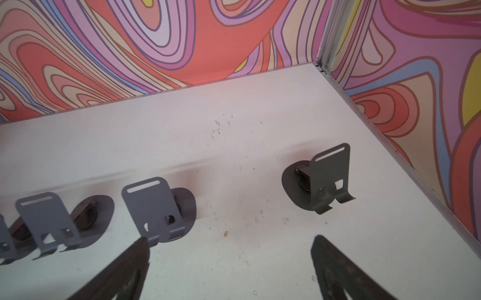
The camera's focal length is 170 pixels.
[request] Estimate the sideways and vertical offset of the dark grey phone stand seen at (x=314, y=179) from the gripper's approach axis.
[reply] 105 mm right; 41 mm down
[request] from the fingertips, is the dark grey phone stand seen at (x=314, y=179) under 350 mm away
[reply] yes
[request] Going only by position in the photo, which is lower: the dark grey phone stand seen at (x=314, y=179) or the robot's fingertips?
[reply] the robot's fingertips
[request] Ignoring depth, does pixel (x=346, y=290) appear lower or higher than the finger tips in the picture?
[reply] lower
